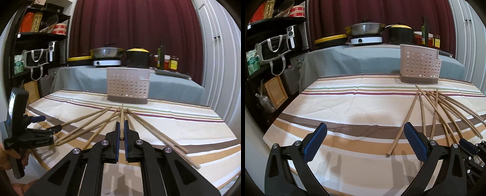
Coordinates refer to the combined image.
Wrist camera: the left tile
Which of the perforated holder at [128, 86] and the spot at [112, 36] is the camera farther from?
(A) the spot at [112, 36] (B) the perforated holder at [128, 86]
(A)
Between the spot at [54, 150] and the spot at [135, 80], what's closest to the camera?
(A) the spot at [135, 80] (B) the spot at [54, 150]
(B)
I'd like the distance from the camera to the spot at [144, 125].
(A) 0.254 m (B) 0.152 m
(A)
Find the depth of the spot at [175, 79].
(A) 0.923 m (B) 2.766 m (C) 1.597 m (D) 0.533 m
(D)
What's the distance to the spot at [162, 127] from the camera position?
(A) 0.243 m (B) 0.127 m
(A)
does the camera sit more than 2 m from the spot at [131, 22]
(A) No (B) Yes
(A)
